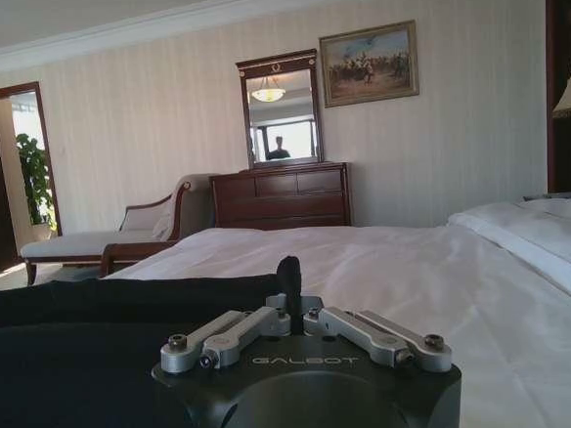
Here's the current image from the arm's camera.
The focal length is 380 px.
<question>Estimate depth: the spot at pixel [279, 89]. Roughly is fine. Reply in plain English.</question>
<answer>The spot at pixel [279, 89] is at a depth of 11 ft.</answer>
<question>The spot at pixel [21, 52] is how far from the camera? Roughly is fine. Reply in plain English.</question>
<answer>The distance between the lens and the spot at pixel [21, 52] is 13 ft.</answer>
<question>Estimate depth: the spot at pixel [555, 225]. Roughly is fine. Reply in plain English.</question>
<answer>The z-distance from the camera to the spot at pixel [555, 225] is 3 ft.</answer>
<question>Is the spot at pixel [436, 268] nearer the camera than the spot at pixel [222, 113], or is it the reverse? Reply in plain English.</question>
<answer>When the spot at pixel [436, 268] and the spot at pixel [222, 113] are compared by distance to the camera, the closer is the spot at pixel [436, 268].</answer>
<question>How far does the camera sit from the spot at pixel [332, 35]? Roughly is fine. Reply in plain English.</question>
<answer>The depth at the spot at pixel [332, 35] is 11 ft.</answer>
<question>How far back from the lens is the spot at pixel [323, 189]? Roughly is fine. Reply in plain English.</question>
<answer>Relative to the camera, the spot at pixel [323, 189] sits at a depth of 10 ft.</answer>
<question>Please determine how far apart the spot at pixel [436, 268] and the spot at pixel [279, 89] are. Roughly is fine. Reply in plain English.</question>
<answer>Going straight from the spot at pixel [436, 268] to the spot at pixel [279, 89] covers 10 ft.</answer>
